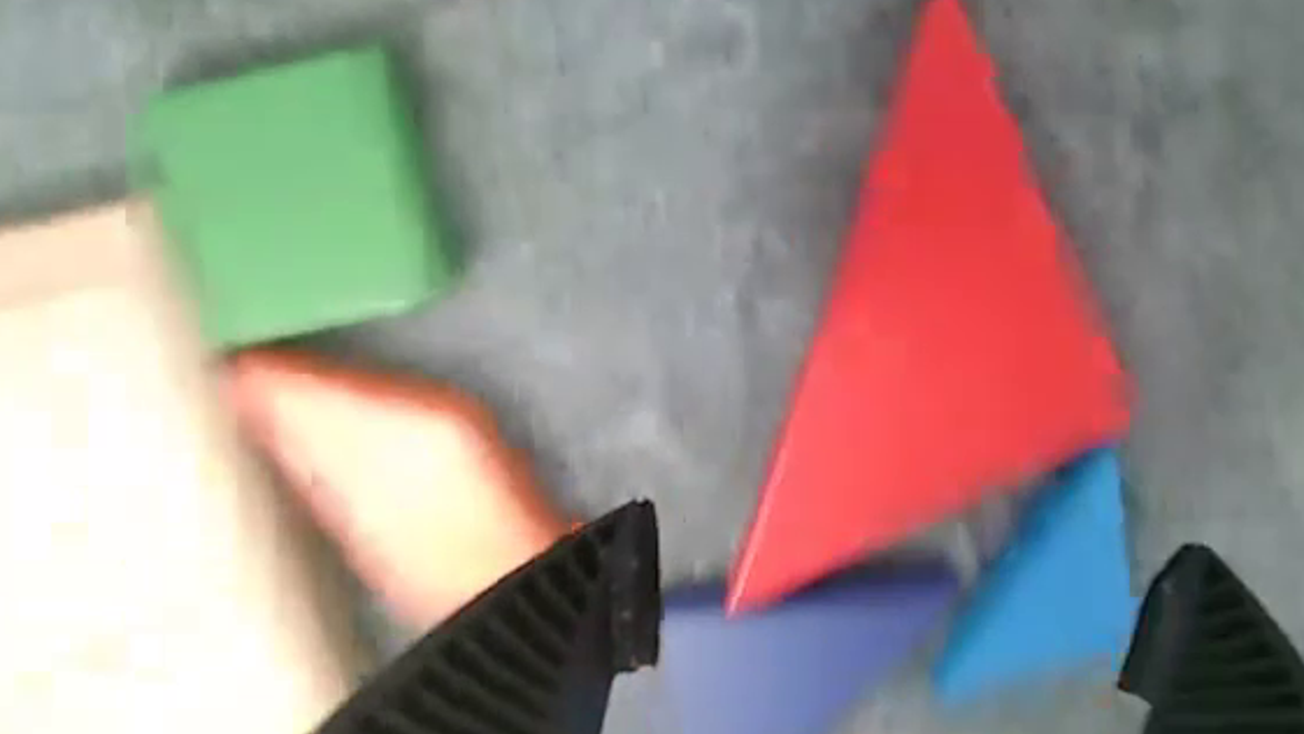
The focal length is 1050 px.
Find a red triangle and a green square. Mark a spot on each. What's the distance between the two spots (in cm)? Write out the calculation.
Red triangle: at (961, 372), depth ~ 15.3 cm
Green square: at (284, 170), depth ~ 14.1 cm
Difference across the image ~ 9.7 cm
Depth difference = 15.3 - 14.1 = 1.2 cm
Straight-line distance = sqrt(difference across the image**2 + depth difference**2) = sqrt(9.7**2 + 1.2**2) = 9.8 cm
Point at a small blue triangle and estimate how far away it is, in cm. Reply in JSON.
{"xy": [1054, 612], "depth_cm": 16.0}
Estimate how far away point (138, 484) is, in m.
0.161
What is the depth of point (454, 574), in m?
0.166
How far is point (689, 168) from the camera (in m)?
0.145
